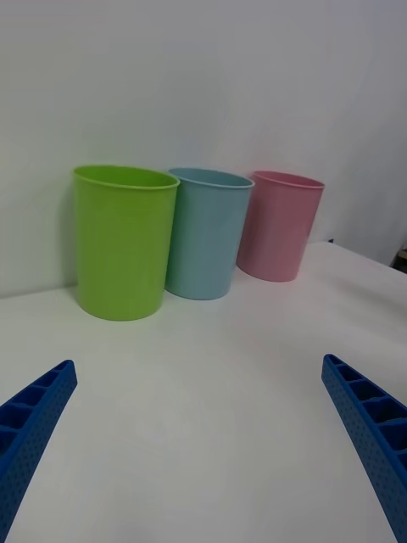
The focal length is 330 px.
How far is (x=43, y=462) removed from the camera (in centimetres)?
31.3

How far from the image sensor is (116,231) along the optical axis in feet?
1.53

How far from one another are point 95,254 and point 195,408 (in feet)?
0.84

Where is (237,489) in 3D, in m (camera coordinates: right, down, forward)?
(0.033, 0.204, 0.311)

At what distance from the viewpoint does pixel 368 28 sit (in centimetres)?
76.5

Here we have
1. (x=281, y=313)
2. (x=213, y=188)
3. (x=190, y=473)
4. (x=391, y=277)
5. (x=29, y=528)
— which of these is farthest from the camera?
(x=391, y=277)

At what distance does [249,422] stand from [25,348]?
12.03 inches

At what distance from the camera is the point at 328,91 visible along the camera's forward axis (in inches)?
30.71

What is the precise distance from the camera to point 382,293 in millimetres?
751

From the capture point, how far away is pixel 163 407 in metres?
0.39

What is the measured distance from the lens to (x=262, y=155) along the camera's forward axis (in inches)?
29.18

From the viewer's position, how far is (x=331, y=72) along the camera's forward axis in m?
0.76

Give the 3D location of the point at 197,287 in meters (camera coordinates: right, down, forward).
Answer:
(-0.008, 0.025, 0.606)

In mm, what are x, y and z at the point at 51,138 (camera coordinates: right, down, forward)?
(-221, -197, 484)

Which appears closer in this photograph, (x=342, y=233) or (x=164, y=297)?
(x=164, y=297)

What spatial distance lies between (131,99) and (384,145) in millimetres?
860

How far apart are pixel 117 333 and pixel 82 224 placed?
0.17 m

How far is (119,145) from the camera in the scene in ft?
1.79

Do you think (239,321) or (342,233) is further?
(342,233)

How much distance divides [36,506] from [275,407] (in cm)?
26.4

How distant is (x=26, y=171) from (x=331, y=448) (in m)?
0.54

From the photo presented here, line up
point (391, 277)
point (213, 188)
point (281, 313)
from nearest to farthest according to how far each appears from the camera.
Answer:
point (213, 188) < point (281, 313) < point (391, 277)
